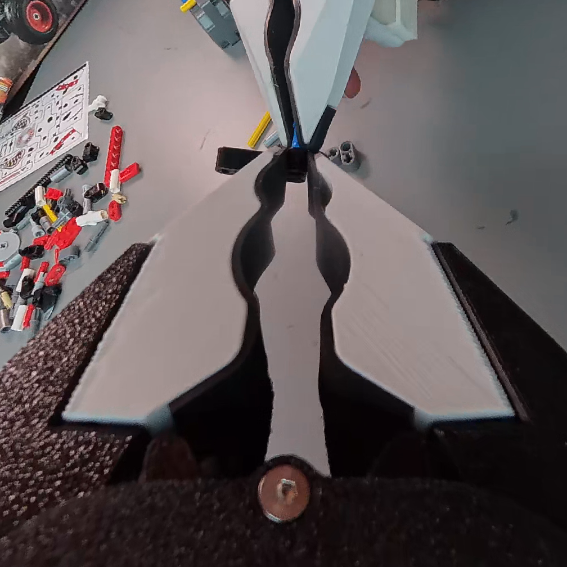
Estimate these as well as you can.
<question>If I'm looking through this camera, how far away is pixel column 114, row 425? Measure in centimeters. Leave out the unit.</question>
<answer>6.9</answer>
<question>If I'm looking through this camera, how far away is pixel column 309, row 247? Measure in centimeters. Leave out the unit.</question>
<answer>23.0</answer>
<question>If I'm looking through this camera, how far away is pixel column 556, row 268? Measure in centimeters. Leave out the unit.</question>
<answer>17.1</answer>
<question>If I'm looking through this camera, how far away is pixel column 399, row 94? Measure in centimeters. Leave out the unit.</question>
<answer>22.8</answer>
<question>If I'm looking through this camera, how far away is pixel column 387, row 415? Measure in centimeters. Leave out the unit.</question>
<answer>7.2</answer>
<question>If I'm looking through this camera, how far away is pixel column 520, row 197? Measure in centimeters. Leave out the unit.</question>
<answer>18.4</answer>
